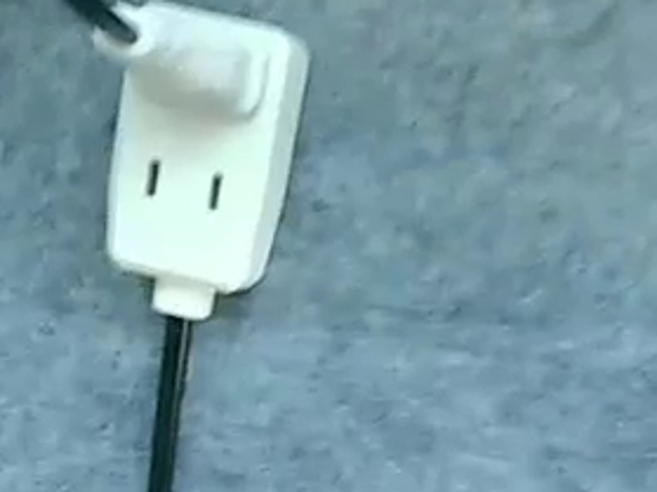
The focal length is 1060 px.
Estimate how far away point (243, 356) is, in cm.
21.6
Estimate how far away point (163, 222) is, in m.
0.19
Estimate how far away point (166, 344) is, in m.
0.21
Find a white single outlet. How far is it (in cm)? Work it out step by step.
Location: (194, 187)
Edge pixels: (114, 150), (288, 179)
Size in the image = sqrt((288 - 114)**2 + (179 - 150)**2) = 176 px
Physical size ~ 3.2 cm
Depth = focal length * physical size / size in the image = 1060 * 3.2 / 176 = 19.3 cm
